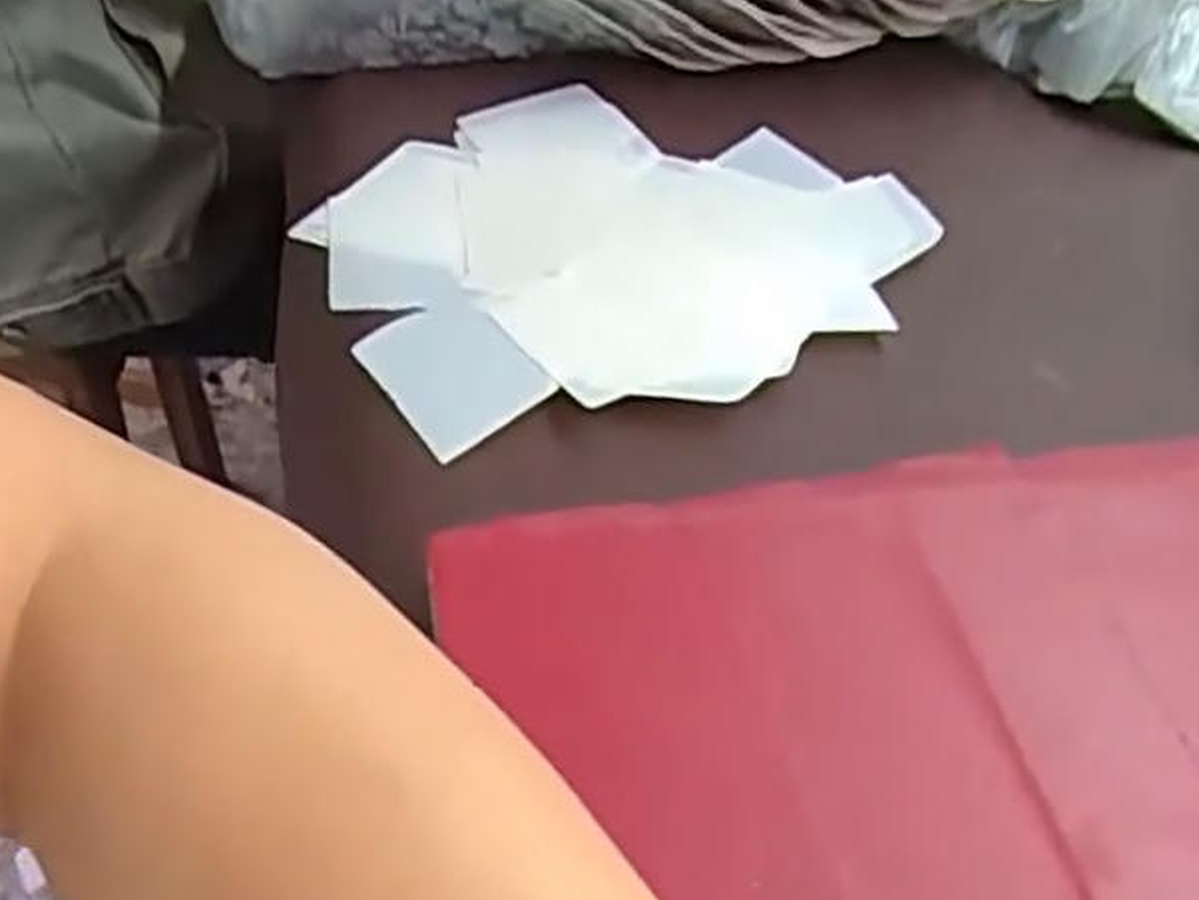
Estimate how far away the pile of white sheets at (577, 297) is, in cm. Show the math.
Edge pixels: (331, 310), (908, 191)
True size ≈ 21.9 cm
Size in the image = √((908 - 331)² + (310 - 191)²) = 589 px
Focal length ≈ 1250 px
Depth = focal length × true size / size in the image = 1250 × 21.9 / 589 = 46.5 cm
